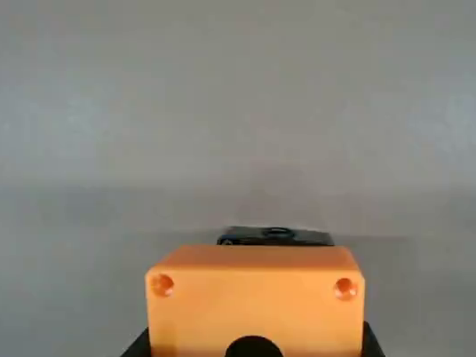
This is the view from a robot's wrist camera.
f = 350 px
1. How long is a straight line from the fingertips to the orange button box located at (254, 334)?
38 mm away.
